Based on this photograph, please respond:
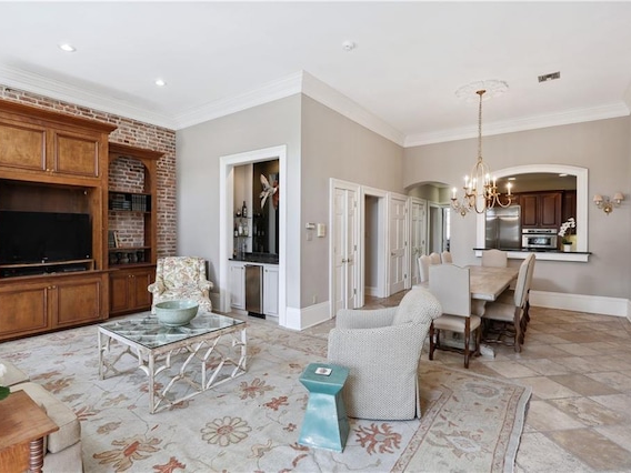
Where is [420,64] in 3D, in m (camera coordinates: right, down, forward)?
(1.28, -2.10, 4.26)

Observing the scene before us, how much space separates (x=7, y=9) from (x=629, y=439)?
6.07 meters

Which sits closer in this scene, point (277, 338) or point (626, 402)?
point (626, 402)

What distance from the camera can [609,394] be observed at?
2.96 metres

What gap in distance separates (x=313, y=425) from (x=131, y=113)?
5556 mm

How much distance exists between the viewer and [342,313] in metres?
2.82

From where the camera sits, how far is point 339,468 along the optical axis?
1.96m

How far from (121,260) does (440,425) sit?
5163mm

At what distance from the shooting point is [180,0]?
3000 millimetres

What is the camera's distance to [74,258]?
4.63m

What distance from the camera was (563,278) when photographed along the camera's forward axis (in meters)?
6.13

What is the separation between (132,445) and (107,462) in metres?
0.17

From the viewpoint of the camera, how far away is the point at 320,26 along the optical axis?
343 centimetres

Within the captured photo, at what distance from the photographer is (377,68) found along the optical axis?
4338 mm

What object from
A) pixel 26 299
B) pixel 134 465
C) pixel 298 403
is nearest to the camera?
pixel 134 465

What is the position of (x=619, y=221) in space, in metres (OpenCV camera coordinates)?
(4.87, -0.24, 5.68)

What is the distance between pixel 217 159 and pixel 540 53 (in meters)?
4.56

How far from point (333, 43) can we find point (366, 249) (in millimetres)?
4326

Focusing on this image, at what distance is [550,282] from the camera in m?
6.24

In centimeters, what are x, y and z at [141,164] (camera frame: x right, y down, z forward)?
(-300, -123, 583)

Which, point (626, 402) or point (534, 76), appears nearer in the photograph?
point (626, 402)

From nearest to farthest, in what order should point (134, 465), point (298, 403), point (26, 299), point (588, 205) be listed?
point (134, 465) < point (298, 403) < point (26, 299) < point (588, 205)

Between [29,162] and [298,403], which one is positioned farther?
[29,162]
